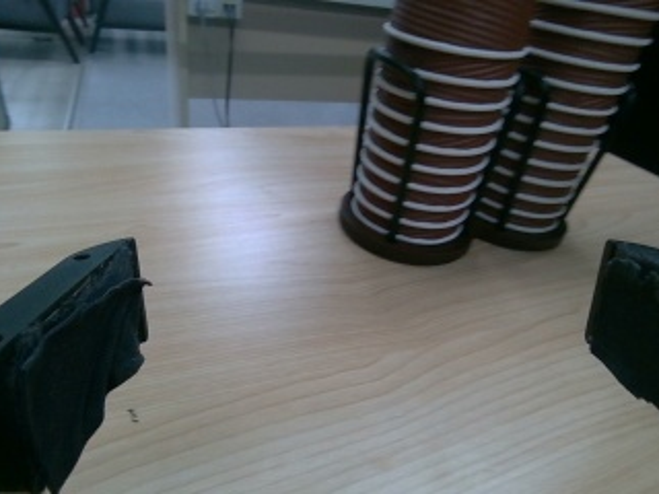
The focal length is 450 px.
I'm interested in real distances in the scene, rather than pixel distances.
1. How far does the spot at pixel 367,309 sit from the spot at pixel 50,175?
Approximately 27.7cm.
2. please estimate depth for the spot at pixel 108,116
The depth is 222.7cm.
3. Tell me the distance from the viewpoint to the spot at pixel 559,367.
The camera is 25.7cm from the spot at pixel 559,367.
